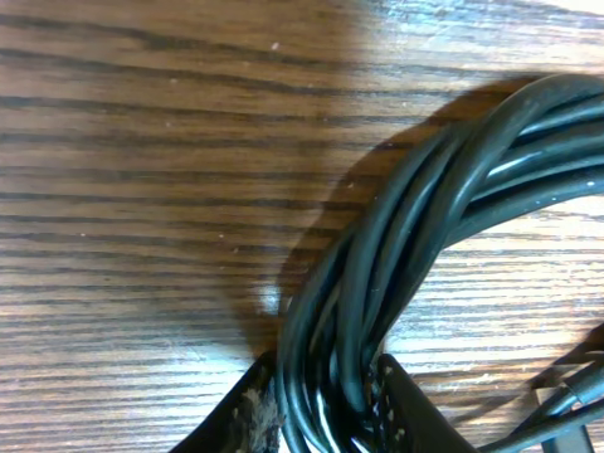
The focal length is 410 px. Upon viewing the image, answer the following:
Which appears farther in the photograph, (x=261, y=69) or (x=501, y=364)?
(x=501, y=364)

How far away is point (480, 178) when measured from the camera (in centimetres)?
6.6

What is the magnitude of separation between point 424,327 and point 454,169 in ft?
0.139

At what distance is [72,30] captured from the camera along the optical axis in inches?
2.50

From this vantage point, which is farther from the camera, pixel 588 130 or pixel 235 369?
pixel 235 369

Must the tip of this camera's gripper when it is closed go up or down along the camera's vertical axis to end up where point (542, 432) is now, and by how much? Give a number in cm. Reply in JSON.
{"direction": "down", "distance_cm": 2.1}

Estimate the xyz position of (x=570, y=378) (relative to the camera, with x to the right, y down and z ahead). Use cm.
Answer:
(7.1, 4.0, 10.2)

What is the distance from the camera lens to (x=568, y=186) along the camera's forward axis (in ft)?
0.231

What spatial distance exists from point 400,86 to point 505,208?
0.096 feet

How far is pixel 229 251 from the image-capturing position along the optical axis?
82 millimetres

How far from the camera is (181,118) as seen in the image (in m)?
0.070

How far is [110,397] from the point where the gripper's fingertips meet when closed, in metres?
0.051

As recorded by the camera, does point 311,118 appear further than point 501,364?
No

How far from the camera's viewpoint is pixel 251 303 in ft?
0.288

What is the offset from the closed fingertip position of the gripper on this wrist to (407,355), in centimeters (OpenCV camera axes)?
(2.0, -0.3, 0.2)

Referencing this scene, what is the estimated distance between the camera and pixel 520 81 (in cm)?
6.9

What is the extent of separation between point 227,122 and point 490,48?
0.151 ft

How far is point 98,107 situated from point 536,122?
0.239 ft

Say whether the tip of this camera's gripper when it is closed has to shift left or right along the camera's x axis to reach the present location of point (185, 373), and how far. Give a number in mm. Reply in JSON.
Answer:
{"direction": "left", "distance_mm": 32}

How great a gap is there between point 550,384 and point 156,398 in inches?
4.01

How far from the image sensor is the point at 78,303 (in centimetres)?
8.6

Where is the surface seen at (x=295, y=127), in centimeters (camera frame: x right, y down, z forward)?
(-0.1, -1.7, 7.1)

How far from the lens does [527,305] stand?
0.302 feet

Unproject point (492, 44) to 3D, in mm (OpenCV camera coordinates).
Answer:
(32, -31, 66)

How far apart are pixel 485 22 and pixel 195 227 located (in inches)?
2.44
